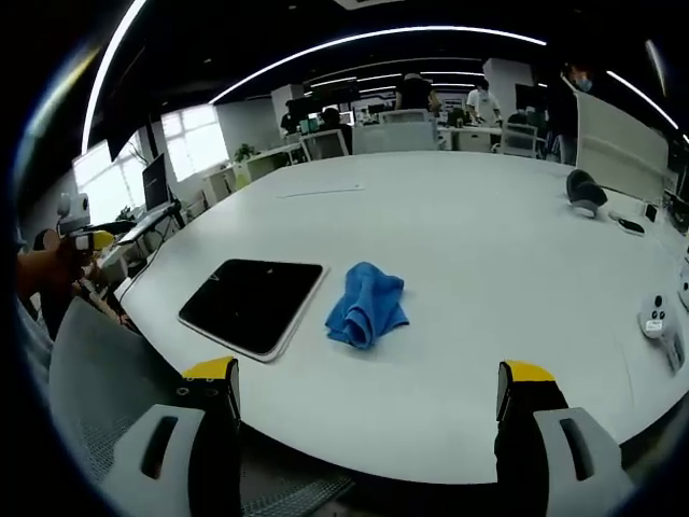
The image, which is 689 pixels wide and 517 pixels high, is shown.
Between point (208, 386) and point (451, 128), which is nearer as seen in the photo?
point (208, 386)

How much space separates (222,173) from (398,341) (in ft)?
16.38

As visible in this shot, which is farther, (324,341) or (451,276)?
(451,276)

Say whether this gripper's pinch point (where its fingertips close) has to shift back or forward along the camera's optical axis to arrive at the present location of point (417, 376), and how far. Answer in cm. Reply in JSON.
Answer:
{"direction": "forward", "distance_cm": 4.7}

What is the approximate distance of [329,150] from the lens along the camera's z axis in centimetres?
209.3

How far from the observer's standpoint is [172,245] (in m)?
0.61

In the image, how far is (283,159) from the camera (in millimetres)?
3847

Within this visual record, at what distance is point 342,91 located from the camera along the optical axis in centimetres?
253.3

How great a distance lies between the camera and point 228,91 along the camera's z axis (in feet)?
10.68

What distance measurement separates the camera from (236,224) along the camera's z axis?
1.923 feet

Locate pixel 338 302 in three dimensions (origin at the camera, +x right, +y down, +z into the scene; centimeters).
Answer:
(-1.9, 4.5, 25.4)

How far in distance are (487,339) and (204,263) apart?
52.8 cm

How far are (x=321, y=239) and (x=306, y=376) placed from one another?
258mm

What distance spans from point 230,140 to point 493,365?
5.66m

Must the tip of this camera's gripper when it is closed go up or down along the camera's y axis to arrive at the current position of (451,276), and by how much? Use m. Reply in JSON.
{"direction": "up", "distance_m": 0.038}

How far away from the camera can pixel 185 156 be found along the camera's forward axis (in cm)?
321.2

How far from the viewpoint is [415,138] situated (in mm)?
1094

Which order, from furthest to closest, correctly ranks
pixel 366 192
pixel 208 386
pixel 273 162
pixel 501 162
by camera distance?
pixel 273 162 > pixel 501 162 > pixel 366 192 > pixel 208 386

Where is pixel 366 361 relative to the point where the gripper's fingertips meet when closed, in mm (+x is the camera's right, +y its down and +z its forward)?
(-1, 36, 68)

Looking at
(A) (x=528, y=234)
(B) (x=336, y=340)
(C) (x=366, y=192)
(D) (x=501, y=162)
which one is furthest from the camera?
(D) (x=501, y=162)

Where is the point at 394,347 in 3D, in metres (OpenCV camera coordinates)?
(0.037, 0.081, 0.204)

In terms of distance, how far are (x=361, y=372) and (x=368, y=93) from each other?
6.11m

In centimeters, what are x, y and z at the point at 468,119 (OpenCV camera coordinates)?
(181.8, -229.8, 275.7)

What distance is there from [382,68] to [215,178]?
4528mm

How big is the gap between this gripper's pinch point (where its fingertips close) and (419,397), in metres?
0.08

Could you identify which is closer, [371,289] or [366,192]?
[371,289]

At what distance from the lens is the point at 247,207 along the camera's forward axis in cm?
70.8
